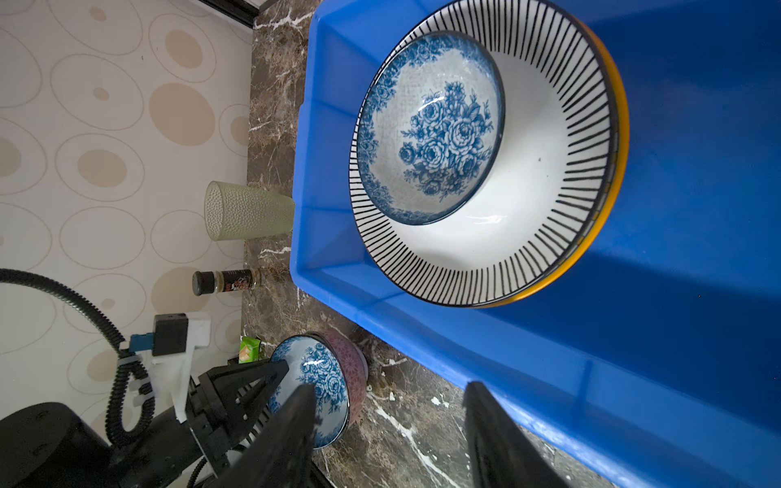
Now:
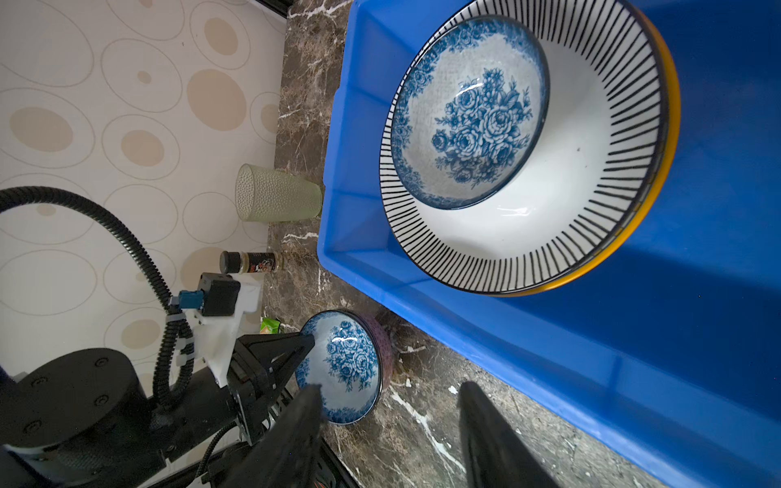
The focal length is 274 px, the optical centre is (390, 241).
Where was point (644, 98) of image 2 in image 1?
[597, 109]
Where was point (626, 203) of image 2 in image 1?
[585, 213]
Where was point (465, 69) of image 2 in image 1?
[427, 82]
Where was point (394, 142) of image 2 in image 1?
[361, 158]
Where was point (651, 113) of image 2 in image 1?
[603, 125]
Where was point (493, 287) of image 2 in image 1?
[465, 299]
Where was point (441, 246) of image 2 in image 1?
[415, 258]
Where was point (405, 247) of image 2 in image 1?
[379, 261]
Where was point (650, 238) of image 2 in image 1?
[612, 243]
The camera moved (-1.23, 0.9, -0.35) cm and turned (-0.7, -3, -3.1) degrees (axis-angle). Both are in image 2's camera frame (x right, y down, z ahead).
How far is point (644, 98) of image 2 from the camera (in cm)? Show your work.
In image 1: (597, 109)
Lens distortion: small, but non-square pixels can throw off triangulation
Depth by eye: about 14.3 cm
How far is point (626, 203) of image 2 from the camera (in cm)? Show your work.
In image 1: (585, 213)
Lens distortion: small
Corrected for the turn = (585, 213) rotated by (0.7, 3, 3.1) degrees = (609, 220)
Shift in x = 609 - 626 = -17 px
Pixels from centre = 609 - 390 = 219 px
Depth = (focal length * move right - pixels from centre * move ahead) / shift = (274 * (-1.23) - 219 * (-0.35)) / (-17) = (-337.02 - (-76.65)) / (-17) = -260.37 / (-17) = 15.3 cm
